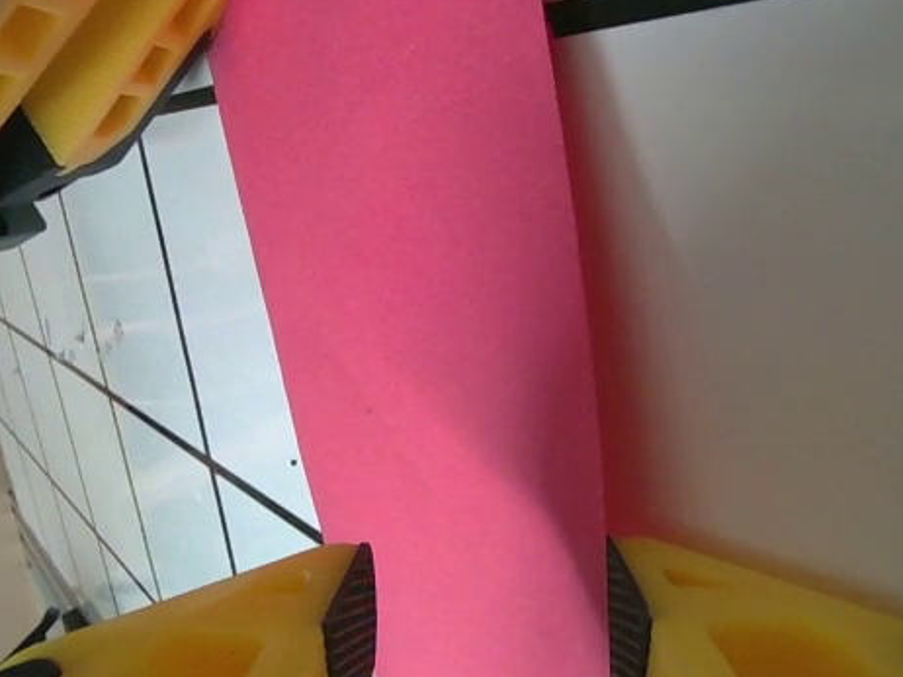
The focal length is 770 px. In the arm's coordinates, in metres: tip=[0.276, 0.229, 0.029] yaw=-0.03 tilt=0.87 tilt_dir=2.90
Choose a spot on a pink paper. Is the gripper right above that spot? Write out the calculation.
Pink paper: at (384, 67)
Spot straight below the gripper: (579, 527)
Offset right in the image ≈ -0.038 m
Offset up in the image ≈ 0.060 m
Image right, in the arm's axes = (cos(yaw), sin(yaw)) = (cos(-0.03), sin(-0.03)) = (1.000, -0.030)
Image up, in the arm's axes = (-sin(yaw), cos(yaw)) = (0.030, 1.000)
Move = offset right × image right + offset up × image up = -0.038 × (1.000, -0.030) + 0.060 × (0.030, 1.000) = (-0.036, 0.061) m
Target = tip + move = (0.276, 0.229) + (-0.036, 0.061) = (0.240, 0.290) m
Length of the move = √((-0.036)² + 0.061²) = 0.071 m
Lined up (within 0.02 m)? 0.071 ≥ 0.02, so no
